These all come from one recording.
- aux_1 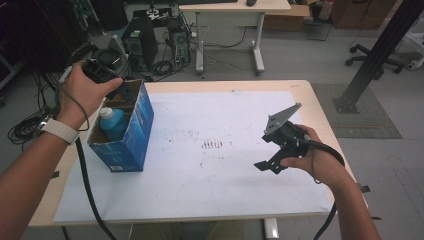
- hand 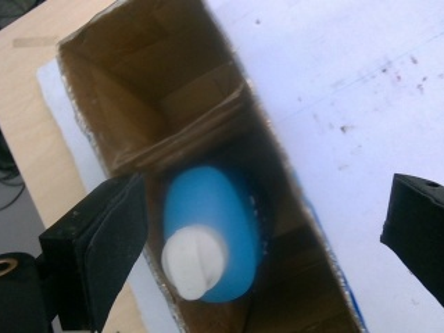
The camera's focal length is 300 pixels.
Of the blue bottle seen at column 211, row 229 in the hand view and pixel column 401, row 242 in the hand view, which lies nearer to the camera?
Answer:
pixel column 401, row 242 in the hand view
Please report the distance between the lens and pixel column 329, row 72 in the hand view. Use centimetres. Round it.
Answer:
32
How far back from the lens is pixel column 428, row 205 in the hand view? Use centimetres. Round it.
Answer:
8
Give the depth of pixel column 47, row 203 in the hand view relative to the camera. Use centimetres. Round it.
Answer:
40
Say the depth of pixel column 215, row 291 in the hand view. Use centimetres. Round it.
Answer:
16
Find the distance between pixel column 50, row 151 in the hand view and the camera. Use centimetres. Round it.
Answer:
40
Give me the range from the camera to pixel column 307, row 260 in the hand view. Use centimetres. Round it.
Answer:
31
